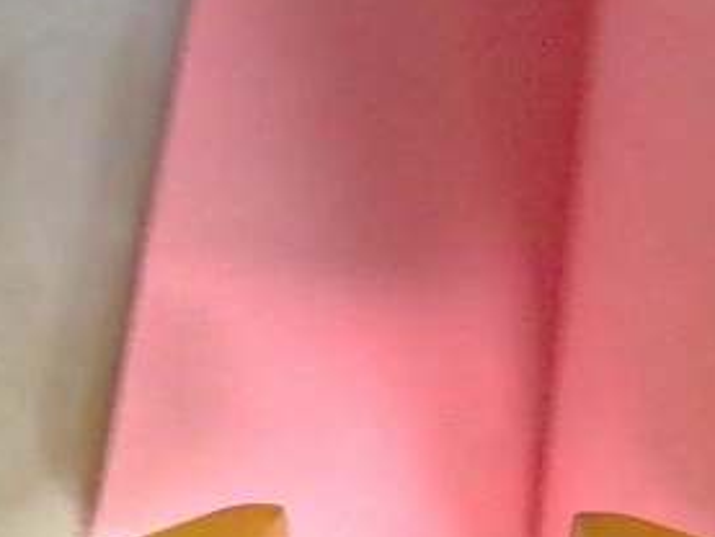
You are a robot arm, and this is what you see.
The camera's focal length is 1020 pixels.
which is nearer, the surface at (566,515) or the surface at (63,295)
Options: the surface at (63,295) | the surface at (566,515)
the surface at (63,295)
how far is it the plane at (440,78) to the surface at (174,391)
Options: 2.3 centimeters | 4.1 centimeters
4.1 centimeters
What is the distance between the camera and the plane at (440,78)?
Options: 20.3 centimeters | 14.4 centimeters | 10.1 centimeters | 7.2 centimeters
10.1 centimeters
Measure the surface at (566,515) to the surface at (476,187), straight line.
Options: 3.2 centimeters | 6.0 centimeters
6.0 centimeters
What's the length of the vector from the surface at (422,246) to the surface at (63,295)?
Options: 13.3 centimeters | 3.8 centimeters | 5.8 centimeters | 8.8 centimeters
3.8 centimeters
Is the gap between the camera and the surface at (638,406) smaller than 10 centimeters?
Options: No | Yes
No
I need the actual distance from the surface at (334,298) to the surface at (638,406), not the on-screen one.
Options: 3.3 centimeters | 19.8 centimeters | 6.0 centimeters | 10.9 centimeters
6.0 centimeters
What is the depth value of the surface at (476,187)?
Options: 5.7 centimeters | 11.1 centimeters
11.1 centimeters
